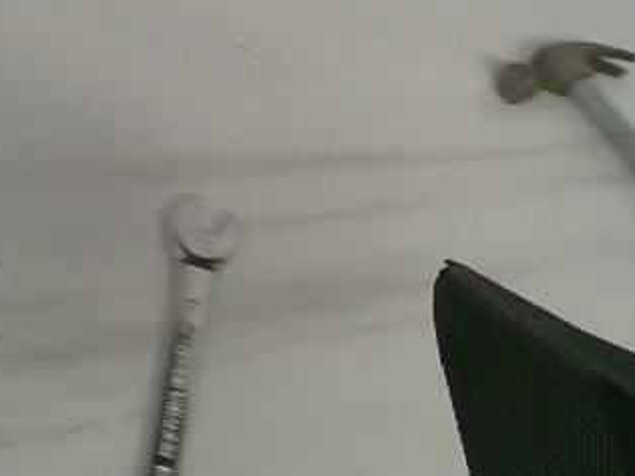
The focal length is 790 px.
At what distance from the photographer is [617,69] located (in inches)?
16.80

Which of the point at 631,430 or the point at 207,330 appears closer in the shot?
the point at 631,430

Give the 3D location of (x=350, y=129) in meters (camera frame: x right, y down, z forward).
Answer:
(0.014, -0.050, 0.361)

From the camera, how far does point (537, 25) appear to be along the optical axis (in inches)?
16.93

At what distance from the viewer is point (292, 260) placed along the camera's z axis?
32.4cm

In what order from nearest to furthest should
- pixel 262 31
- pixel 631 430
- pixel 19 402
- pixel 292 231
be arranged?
pixel 631 430 < pixel 19 402 < pixel 292 231 < pixel 262 31

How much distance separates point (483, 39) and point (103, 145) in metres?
0.21

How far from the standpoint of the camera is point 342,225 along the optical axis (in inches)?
13.34

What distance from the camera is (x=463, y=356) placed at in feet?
0.46

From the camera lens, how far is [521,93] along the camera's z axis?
1.301 ft

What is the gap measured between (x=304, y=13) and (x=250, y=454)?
0.696ft

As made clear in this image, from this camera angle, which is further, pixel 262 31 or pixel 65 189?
pixel 262 31

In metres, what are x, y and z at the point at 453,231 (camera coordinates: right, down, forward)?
(0.058, -0.003, 0.356)

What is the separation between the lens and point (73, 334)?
0.28 metres

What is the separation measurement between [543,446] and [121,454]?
0.19 meters

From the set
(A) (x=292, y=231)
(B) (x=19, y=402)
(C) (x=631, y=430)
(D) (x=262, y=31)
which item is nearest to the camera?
(C) (x=631, y=430)

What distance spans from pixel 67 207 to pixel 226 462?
0.373 ft

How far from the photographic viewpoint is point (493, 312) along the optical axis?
0.414ft

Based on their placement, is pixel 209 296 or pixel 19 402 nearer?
pixel 19 402

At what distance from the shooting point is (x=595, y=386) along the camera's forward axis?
3.71 inches

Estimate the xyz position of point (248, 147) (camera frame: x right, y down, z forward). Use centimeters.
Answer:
(-3.1, -3.9, 34.0)

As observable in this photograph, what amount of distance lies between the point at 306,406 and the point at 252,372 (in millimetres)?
24

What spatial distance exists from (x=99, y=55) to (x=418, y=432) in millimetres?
205
